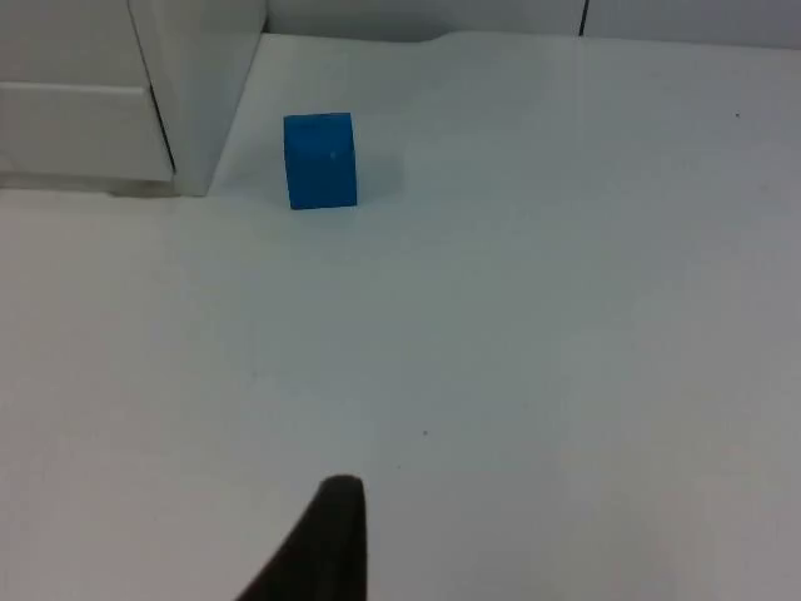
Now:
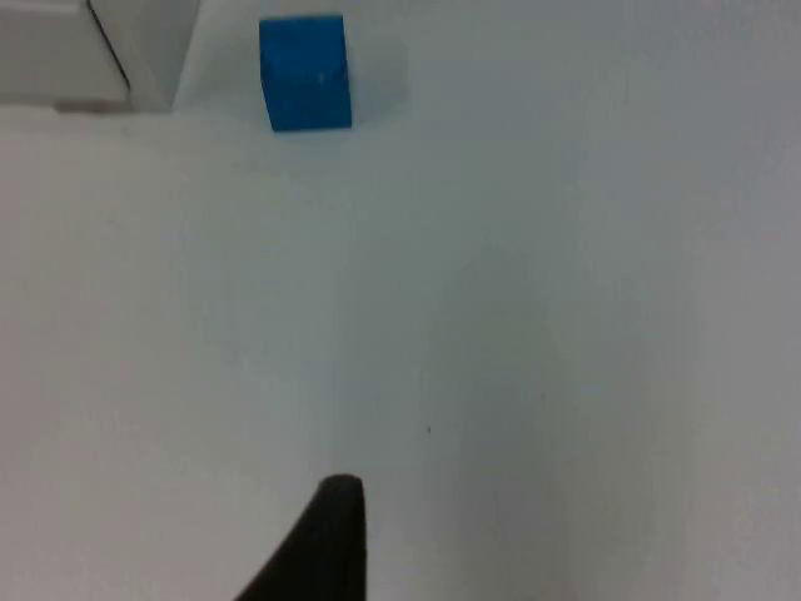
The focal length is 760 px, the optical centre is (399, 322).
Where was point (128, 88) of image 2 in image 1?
[173, 171]
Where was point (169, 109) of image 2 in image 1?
[205, 194]
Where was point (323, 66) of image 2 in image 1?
[335, 146]
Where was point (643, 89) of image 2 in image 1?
[598, 176]
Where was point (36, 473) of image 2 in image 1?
[74, 463]
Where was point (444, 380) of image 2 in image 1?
[440, 385]
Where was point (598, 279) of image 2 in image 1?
[571, 309]
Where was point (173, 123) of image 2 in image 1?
[208, 203]
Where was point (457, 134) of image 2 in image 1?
[445, 208]
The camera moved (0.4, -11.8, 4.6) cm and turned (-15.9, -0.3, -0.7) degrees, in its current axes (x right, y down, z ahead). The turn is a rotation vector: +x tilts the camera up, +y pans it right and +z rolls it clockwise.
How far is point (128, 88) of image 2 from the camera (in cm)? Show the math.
In image 1: (173, 171)
Lens distortion: small
Corrected for the turn = (173, 171) rotated by (15.9, 0.3, 0.7) degrees = (158, -70)
Shift in y = -70 − 88 = -158 px
Pixels from centre = -70 − 322 = -392 px
Depth = (focal length × move down − pixels from centre × move ahead) / shift = (760 × (-11.8) − (-392) × 4.6) / (-158) = (-8968 − (-1803.2)) / (-158) = -7164.8 / (-158) = 45.3 cm
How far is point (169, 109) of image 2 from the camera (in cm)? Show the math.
In image 1: (205, 194)
Lens distortion: small
Corrected for the turn = (205, 194) rotated by (15.9, 0.3, 0.7) degrees = (195, -42)
Shift in y = -42 − 109 = -151 px
Pixels from centre = -42 − 322 = -364 px
Depth = (focal length × move down − pixels from centre × move ahead) / shift = (760 × (-11.8) − (-364) × 4.6) / (-151) = (-8968 − (-1674.4)) / (-151) = -7293.6 / (-151) = 48.3 cm
